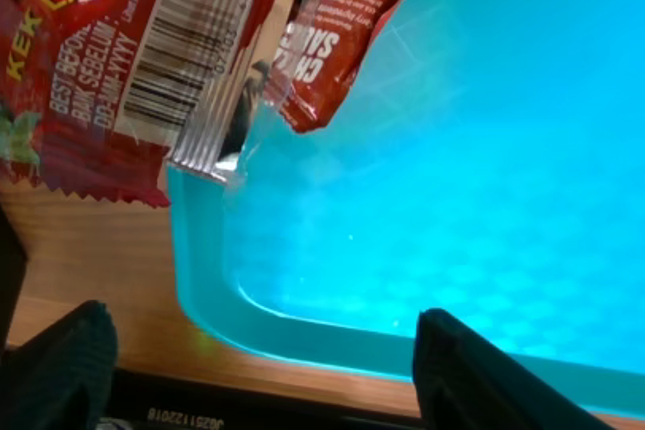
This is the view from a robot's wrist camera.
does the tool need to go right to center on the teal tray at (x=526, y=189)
Yes
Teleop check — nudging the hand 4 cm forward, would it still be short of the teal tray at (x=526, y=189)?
Yes
